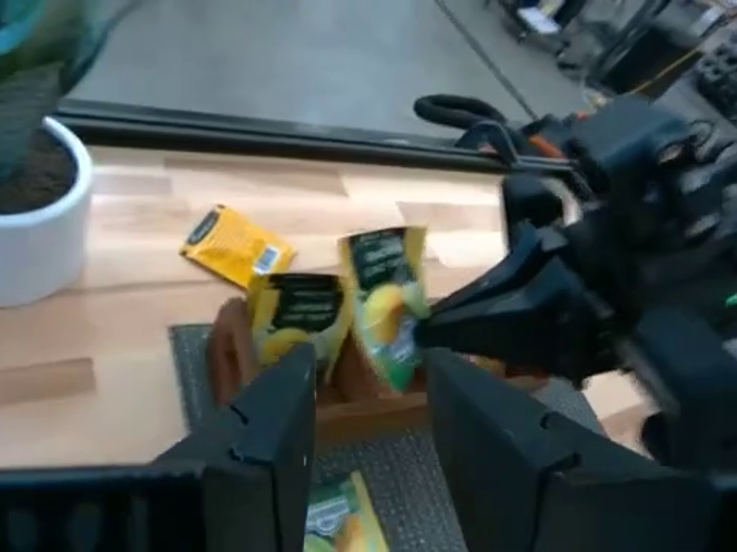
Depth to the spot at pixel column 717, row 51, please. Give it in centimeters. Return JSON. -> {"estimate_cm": 488.4}
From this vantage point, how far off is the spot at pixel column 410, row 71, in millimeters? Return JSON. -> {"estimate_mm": 2893}
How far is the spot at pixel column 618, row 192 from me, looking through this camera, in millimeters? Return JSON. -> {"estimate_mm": 206}
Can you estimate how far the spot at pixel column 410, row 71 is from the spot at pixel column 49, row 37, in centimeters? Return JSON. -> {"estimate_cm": 295.1}
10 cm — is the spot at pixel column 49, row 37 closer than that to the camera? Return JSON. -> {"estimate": false}
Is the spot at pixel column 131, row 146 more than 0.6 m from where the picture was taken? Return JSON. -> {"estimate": false}
